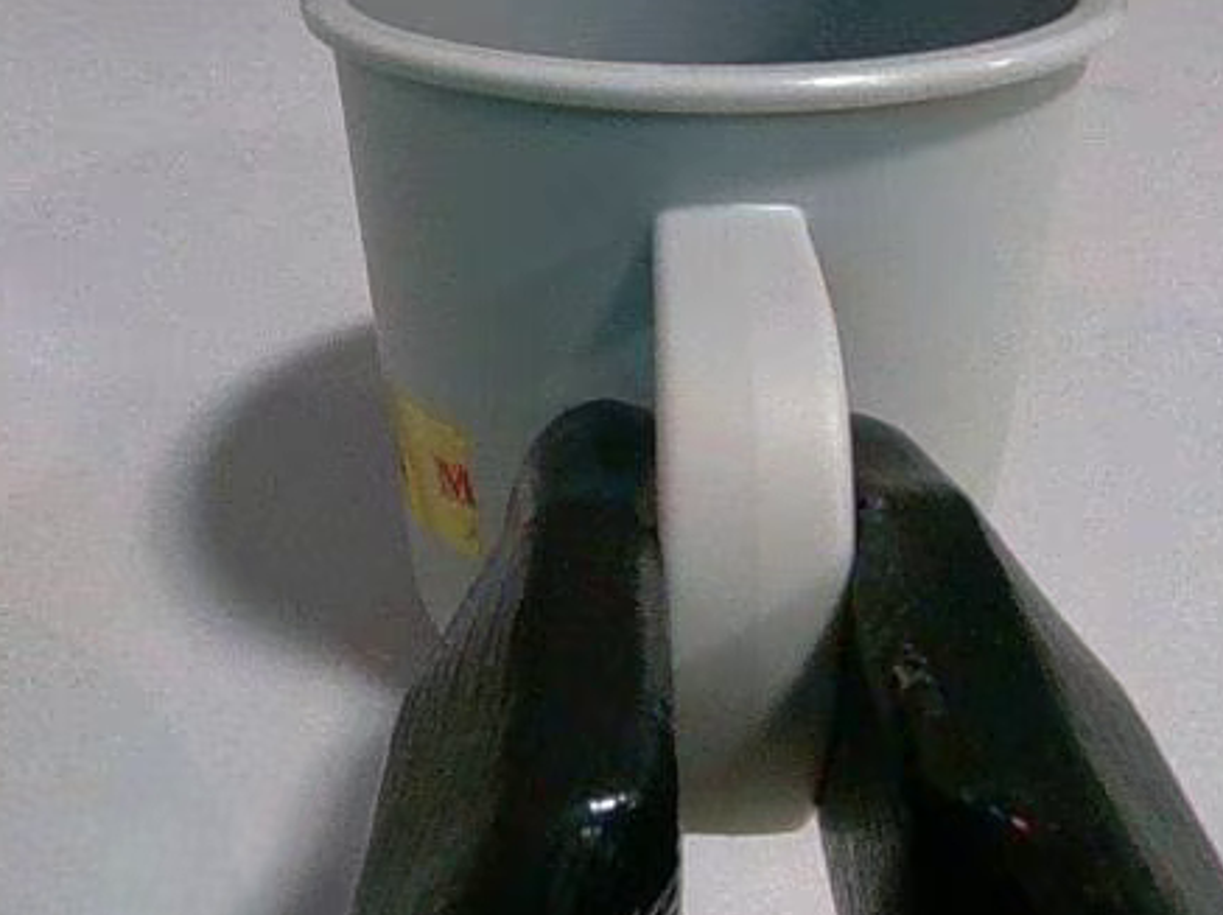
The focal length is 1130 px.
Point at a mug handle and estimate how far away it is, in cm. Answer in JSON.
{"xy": [751, 387], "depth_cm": 7.4}
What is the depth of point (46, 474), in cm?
17.0
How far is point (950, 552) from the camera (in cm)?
7.0
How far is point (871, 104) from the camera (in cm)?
9.2
